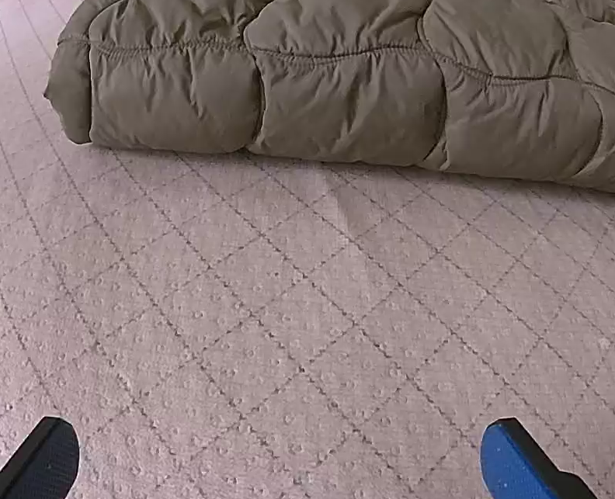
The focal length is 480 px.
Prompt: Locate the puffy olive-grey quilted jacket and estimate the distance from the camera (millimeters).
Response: (385, 52), 247 mm

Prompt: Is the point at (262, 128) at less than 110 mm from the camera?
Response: No.

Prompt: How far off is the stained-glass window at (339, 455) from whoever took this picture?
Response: This image doesn't seem to have a stained-glass window in it.

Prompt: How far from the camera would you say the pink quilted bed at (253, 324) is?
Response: Around 231 mm.

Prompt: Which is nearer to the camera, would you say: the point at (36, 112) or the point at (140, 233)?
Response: The point at (140, 233) is closest.

